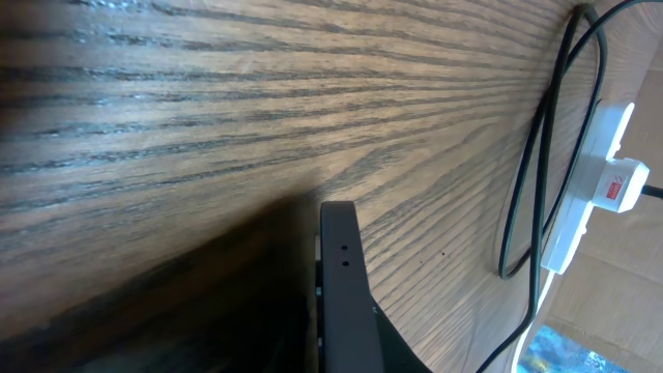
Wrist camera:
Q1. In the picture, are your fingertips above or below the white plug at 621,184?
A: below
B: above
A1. A

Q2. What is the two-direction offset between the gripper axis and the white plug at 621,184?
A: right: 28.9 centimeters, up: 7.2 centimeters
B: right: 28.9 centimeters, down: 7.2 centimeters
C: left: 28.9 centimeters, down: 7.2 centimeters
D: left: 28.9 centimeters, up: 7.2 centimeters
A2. B

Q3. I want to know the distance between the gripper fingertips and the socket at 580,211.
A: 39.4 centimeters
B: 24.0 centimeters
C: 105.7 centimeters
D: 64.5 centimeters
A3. A

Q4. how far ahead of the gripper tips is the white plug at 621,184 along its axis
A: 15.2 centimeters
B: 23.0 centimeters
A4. B

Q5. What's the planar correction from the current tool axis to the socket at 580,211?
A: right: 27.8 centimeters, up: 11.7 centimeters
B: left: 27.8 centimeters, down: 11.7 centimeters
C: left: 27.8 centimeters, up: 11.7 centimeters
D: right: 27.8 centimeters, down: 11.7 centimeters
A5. D

